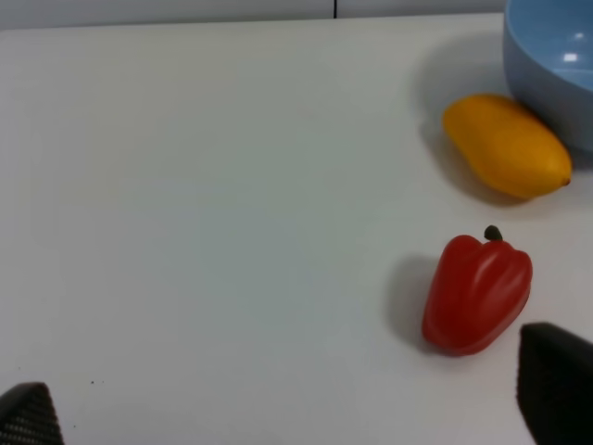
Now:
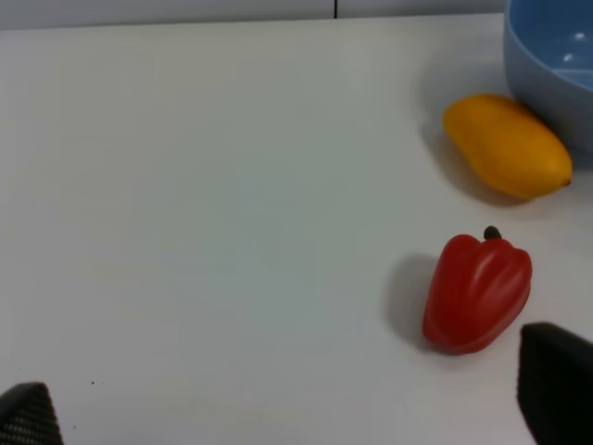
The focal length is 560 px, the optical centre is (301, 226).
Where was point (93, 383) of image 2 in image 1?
[91, 385]
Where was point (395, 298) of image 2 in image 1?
[395, 300]
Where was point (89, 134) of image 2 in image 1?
[87, 134]
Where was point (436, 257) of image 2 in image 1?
[437, 258]
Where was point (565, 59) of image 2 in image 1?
[565, 60]
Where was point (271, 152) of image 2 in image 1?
[270, 152]
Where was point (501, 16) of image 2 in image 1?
[501, 16]
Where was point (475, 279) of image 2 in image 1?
[476, 280]
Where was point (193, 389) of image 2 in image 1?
[192, 391]
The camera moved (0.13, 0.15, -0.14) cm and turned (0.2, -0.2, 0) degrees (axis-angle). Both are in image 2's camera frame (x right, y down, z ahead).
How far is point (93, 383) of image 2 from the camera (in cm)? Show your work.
Same point in image 1: (91, 385)
Lens distortion: small
Corrected for the turn = (91, 385) rotated by (-0.2, 0.2, 0) degrees = (93, 387)
Parallax in y = 387 − 383 = 4 px, too small to triangulate
Estimated depth ≈ 32.4 cm
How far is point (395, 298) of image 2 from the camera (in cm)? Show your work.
Same point in image 1: (395, 300)
Lens distortion: small
Corrected for the turn = (395, 300) rotated by (-0.2, 0.2, 0) degrees = (397, 302)
Parallax in y = 302 − 298 = 4 px, too small to triangulate
Estimated depth ≈ 36.3 cm
